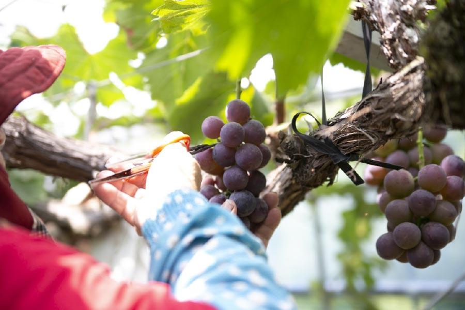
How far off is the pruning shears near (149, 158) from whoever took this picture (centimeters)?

Roughly 90.3 cm from the viewpoint.

